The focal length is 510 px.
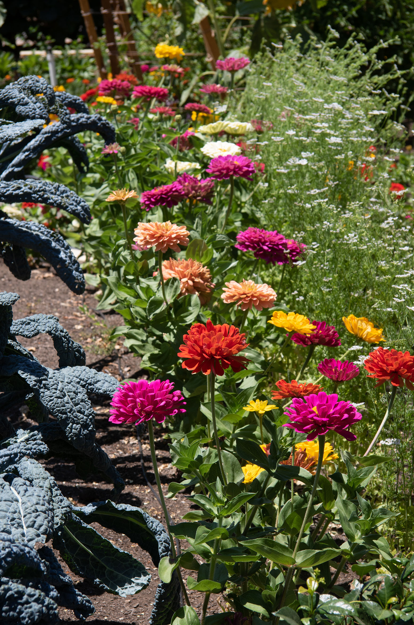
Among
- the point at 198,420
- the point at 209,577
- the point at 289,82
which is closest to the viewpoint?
the point at 209,577

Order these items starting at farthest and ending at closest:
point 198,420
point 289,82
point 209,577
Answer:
point 289,82 > point 198,420 > point 209,577

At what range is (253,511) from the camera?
1.36m

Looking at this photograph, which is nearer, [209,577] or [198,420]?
[209,577]

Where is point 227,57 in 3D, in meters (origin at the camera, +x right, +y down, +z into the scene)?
(0.23, -2.86, 5.75)

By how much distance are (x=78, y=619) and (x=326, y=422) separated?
0.92 metres

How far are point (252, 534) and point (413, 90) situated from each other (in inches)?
309

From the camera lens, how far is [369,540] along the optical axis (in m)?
1.29

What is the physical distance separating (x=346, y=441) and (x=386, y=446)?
0.86 feet

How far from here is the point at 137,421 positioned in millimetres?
1210

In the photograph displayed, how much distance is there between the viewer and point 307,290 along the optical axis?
101 inches

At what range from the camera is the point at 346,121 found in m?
3.27

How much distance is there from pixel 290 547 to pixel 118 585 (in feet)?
1.56

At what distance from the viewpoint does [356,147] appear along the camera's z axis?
336 cm

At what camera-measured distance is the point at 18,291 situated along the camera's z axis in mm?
3633

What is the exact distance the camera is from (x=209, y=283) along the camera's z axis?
2074mm

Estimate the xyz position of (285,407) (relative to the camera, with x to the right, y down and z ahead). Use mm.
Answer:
(198, 239, 1297)

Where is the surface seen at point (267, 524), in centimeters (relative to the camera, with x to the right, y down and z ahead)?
(19, 67, 162)

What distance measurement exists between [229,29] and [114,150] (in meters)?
4.54

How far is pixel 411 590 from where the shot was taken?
119cm

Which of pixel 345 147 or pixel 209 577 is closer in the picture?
pixel 209 577

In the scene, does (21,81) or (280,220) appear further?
(280,220)

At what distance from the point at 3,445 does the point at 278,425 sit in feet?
2.52
